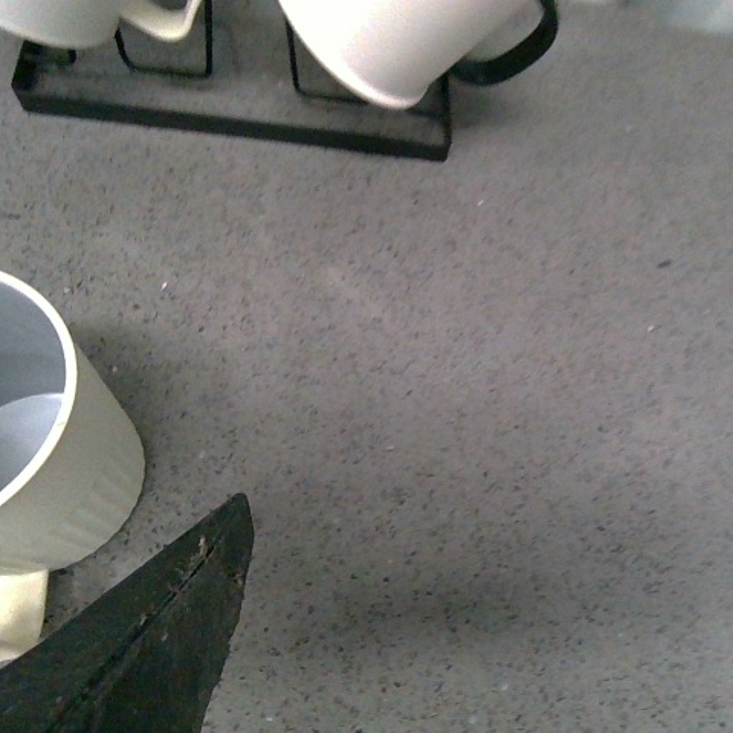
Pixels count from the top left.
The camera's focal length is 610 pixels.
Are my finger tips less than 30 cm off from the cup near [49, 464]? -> Yes.
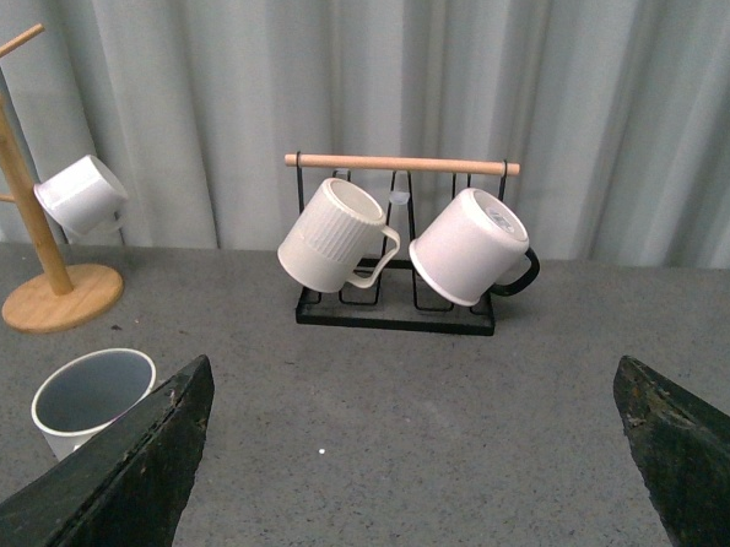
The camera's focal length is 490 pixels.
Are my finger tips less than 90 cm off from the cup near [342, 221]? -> Yes.
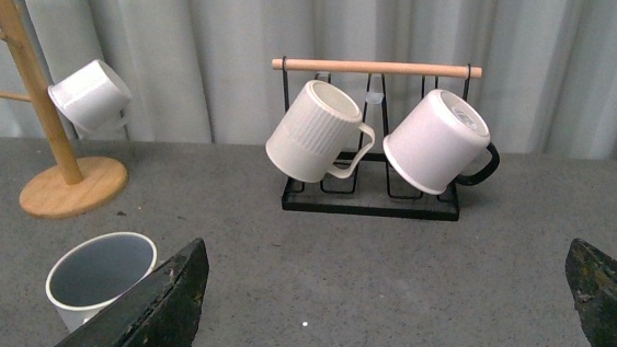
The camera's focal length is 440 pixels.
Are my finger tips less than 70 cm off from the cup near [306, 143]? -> Yes.
